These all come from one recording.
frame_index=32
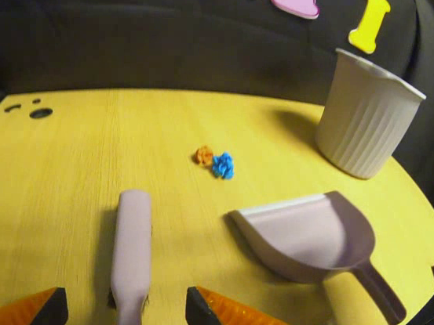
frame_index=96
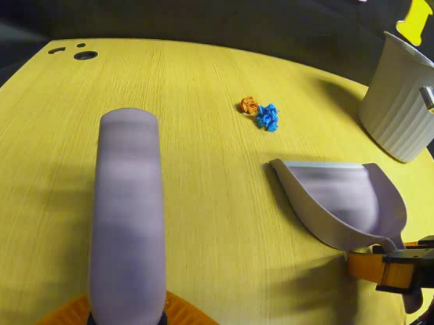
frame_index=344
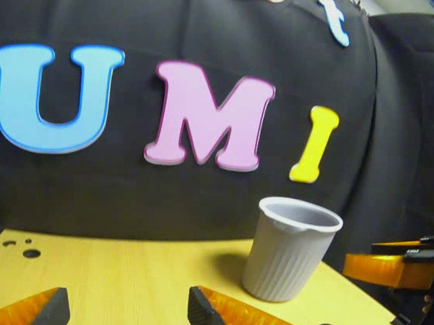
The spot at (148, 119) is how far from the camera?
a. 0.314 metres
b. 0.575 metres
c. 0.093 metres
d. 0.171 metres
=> b.
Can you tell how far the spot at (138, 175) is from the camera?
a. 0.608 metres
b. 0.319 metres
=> a.
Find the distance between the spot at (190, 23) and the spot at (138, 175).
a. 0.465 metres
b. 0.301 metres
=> a.
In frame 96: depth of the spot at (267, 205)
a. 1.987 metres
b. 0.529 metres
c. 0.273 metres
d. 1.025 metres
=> c.
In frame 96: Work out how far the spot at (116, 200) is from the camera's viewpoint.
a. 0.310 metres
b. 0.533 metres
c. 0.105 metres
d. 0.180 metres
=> c.
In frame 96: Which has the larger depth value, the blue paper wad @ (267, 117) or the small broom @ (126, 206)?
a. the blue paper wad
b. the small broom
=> a.
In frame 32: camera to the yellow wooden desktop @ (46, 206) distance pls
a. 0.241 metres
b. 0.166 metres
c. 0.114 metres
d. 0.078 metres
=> a.
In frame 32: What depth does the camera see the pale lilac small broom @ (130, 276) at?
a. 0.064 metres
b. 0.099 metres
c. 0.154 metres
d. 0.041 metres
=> c.
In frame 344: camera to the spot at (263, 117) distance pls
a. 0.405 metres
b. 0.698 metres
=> b.
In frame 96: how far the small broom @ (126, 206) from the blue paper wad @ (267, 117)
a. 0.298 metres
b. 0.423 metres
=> a.
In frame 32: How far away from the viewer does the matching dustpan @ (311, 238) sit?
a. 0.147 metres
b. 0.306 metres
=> b.
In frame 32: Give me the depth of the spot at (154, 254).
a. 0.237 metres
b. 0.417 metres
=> a.
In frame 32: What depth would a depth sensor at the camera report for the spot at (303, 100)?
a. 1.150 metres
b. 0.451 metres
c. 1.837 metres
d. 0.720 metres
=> d.
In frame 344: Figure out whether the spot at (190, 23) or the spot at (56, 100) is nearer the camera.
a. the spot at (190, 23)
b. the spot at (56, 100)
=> b.
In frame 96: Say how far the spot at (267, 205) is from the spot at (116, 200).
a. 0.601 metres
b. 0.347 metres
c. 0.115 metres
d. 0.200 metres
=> d.
